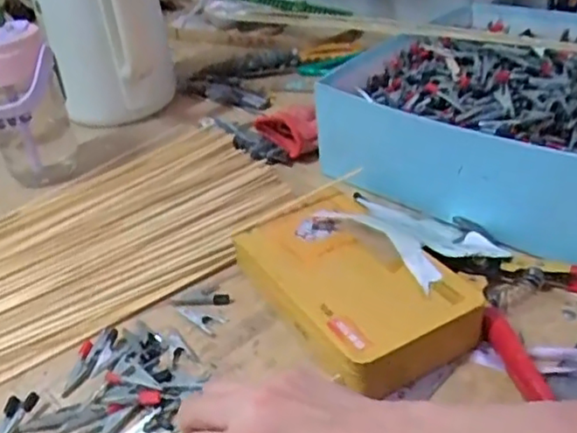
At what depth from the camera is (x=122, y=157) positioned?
0.700 metres

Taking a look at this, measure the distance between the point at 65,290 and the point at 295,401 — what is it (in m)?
0.272

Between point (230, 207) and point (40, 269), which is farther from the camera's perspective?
point (230, 207)

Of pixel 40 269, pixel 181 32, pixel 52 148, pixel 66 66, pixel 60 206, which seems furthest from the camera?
pixel 181 32

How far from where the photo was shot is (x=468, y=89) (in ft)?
2.106

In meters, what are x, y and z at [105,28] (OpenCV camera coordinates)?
(-0.209, -0.214, 0.714)

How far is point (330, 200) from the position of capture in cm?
53.3

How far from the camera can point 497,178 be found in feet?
1.592

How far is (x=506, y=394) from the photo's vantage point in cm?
40.5

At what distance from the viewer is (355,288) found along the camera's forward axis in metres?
0.439

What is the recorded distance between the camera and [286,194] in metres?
0.611

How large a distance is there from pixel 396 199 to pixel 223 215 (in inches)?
6.28

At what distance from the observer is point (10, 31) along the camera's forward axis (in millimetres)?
637

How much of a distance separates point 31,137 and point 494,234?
0.471 m

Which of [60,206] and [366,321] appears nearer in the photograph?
[366,321]

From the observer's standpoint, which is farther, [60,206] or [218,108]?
[218,108]

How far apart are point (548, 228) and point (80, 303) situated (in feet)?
1.200

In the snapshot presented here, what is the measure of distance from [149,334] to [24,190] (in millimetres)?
300

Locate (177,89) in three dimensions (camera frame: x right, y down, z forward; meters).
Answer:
(-0.151, -0.172, 0.858)

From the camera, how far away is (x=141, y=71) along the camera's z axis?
71.3cm

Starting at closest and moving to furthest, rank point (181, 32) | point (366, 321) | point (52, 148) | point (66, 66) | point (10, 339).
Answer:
point (366, 321), point (10, 339), point (52, 148), point (66, 66), point (181, 32)

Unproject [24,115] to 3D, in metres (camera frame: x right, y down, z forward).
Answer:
(-0.267, -0.103, 0.631)

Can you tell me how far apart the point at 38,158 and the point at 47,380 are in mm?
306
